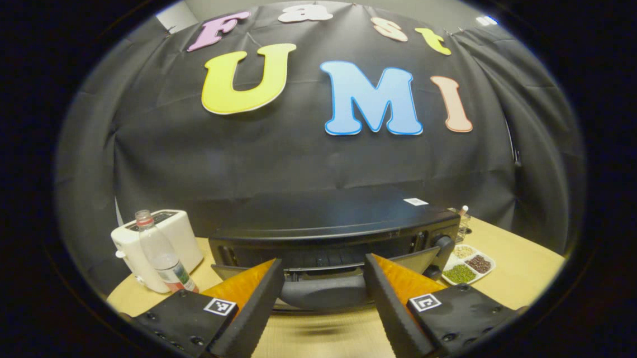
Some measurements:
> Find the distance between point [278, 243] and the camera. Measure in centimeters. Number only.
19.0
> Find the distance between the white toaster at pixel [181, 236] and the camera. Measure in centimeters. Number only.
32.2
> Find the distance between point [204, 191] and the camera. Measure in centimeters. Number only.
50.9
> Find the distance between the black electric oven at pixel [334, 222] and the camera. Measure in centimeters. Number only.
22.8
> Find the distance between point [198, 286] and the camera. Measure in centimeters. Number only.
27.6
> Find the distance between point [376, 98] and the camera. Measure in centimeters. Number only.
54.1
